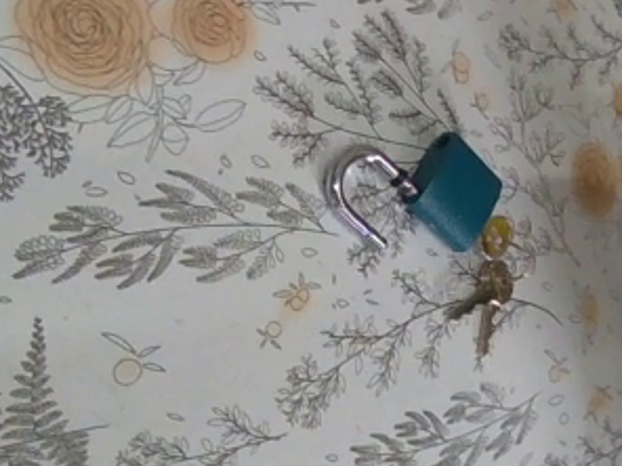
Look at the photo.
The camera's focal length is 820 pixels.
| true distance pixel (x=450, y=154) to pixel (x=284, y=57) | 0.076 m |
| depth to pixel (x=343, y=24) | 0.314 m |
| depth at pixel (x=251, y=80) | 0.288 m |
